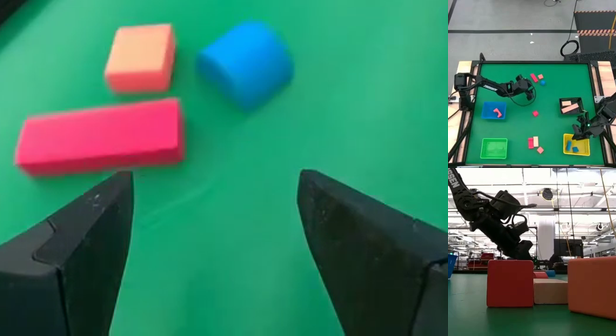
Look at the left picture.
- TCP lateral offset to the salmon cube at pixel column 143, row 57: left 2.9 centimetres
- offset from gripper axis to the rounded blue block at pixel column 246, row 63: right 1.8 centimetres / up 2.6 centimetres
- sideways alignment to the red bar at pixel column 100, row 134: left 4.5 centimetres
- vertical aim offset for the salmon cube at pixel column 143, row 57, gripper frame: up 2.5 centimetres
